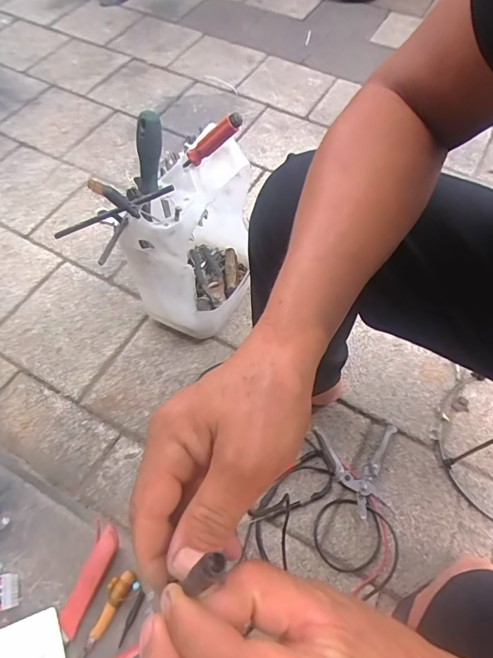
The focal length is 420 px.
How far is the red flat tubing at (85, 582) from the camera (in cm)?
48.6
